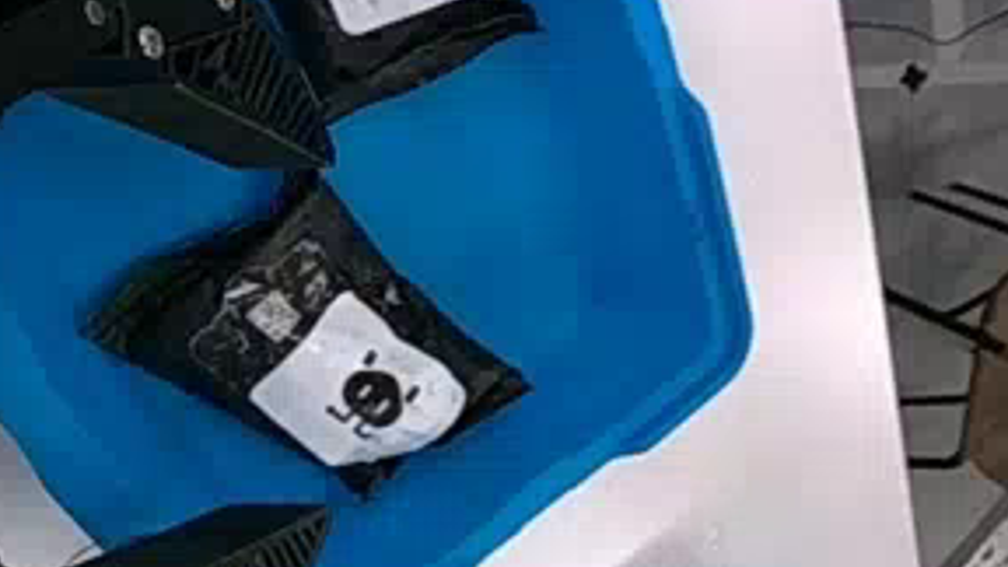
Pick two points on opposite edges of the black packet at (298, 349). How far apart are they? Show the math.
True span ≈ 10.6 cm
Opposite edges: (194, 247), (404, 453)
Span in the image = √((404 − 194)² + (453 − 247)²) = 294 px
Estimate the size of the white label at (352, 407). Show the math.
True span ≈ 5.1 cm
Opposite edges: (313, 451), (407, 348)
Span in the image = √((407 − 313)² + (451 − 348)²) = 139 px
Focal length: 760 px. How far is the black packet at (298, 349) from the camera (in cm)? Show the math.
Depth = focal length × true span ÷ span in the image = 760 × 10.6 ÷ 294 = 27.4 cm
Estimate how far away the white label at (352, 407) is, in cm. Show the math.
Depth = focal length × true span ÷ span in the image = 760 × 5.1 ÷ 139 = 27.9 cm
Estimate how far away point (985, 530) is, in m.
2.598
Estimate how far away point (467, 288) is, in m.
0.329
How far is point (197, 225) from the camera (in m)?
0.258
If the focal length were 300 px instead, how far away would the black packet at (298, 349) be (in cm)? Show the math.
Depth = focal length × true span ÷ span in the image = 300 × 10.6 ÷ 294 = 10.8 cm
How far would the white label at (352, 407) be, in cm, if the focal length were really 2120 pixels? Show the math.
Depth = focal length × true span ÷ span in the image = 2120 × 5.1 ÷ 139 = 77.8 cm
